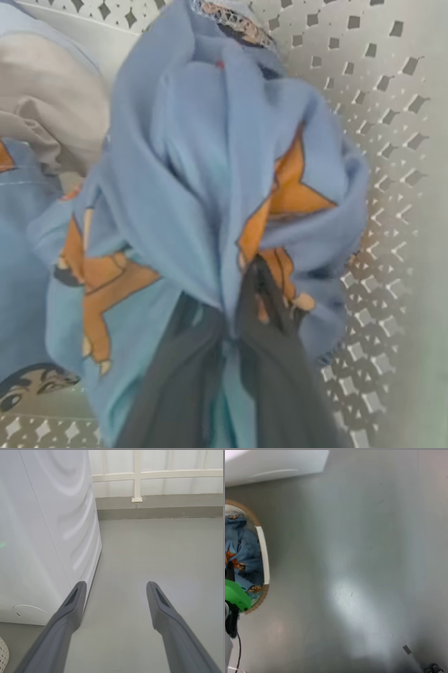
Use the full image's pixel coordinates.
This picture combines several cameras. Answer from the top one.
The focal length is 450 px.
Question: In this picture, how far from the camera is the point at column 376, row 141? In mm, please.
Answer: 142 mm

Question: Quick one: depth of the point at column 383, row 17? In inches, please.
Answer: 5.1 in

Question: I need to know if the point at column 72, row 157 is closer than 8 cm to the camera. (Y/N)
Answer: N

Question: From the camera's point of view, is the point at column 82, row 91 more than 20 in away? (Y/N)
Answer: N

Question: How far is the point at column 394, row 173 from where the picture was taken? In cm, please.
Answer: 13.5 cm

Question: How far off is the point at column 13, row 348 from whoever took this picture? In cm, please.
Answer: 16.7 cm

